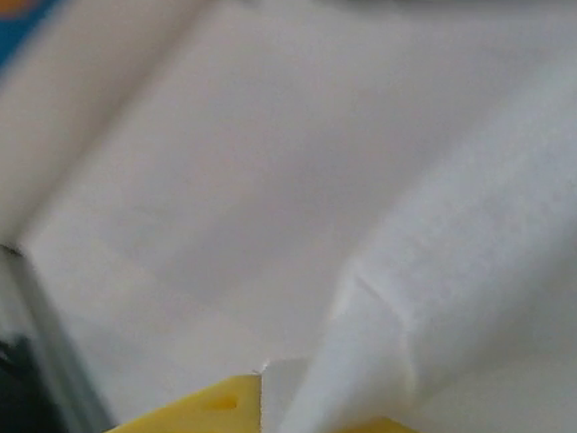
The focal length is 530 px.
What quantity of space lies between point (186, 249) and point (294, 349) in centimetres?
16.2

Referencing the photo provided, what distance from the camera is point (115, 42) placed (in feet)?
2.25

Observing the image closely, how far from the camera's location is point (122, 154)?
2.065 feet

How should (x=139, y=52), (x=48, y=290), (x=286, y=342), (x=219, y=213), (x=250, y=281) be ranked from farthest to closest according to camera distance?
(x=139, y=52) → (x=48, y=290) → (x=219, y=213) → (x=250, y=281) → (x=286, y=342)

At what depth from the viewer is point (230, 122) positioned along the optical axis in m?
0.54

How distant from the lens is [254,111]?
0.53 meters

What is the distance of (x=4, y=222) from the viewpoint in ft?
2.28

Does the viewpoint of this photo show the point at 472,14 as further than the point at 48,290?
No

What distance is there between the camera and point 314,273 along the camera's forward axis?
0.39 meters

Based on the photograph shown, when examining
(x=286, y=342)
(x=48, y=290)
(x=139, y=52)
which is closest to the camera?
(x=286, y=342)

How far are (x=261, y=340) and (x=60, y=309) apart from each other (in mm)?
268

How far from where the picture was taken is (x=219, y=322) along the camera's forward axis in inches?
16.17

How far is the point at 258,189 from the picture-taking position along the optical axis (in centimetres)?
46.5

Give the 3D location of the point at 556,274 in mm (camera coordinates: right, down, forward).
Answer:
(146, 32, 295)

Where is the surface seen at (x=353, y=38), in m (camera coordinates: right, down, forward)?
(0.061, -0.170, 0.501)

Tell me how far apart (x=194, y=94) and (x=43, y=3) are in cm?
22.3

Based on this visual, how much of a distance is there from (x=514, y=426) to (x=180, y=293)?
27.8 cm

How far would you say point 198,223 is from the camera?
0.49 metres

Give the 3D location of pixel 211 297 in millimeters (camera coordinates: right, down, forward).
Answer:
(-64, 66, 429)

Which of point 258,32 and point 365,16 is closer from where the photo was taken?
point 365,16

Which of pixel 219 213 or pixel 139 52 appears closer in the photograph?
pixel 219 213

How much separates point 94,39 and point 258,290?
0.45 meters

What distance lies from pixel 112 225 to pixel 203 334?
0.21 metres
